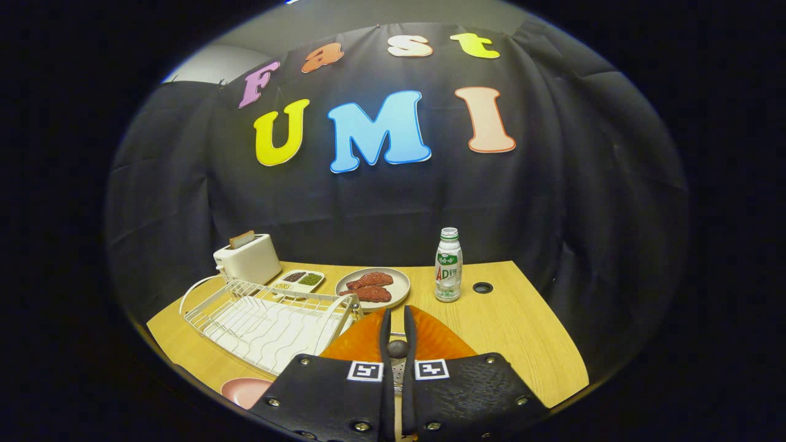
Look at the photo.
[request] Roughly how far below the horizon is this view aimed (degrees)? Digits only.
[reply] 13
